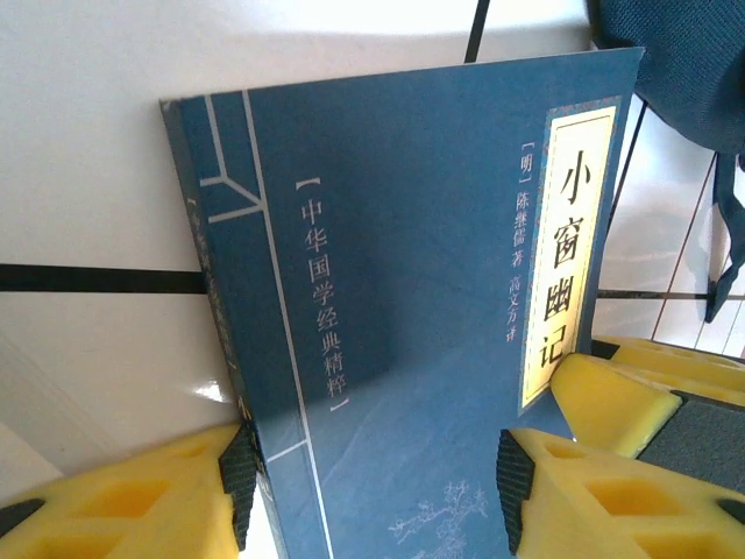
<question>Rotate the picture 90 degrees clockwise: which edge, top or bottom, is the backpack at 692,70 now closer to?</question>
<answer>Bottom.</answer>
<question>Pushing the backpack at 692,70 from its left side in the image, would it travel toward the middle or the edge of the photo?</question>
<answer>The edge.</answer>
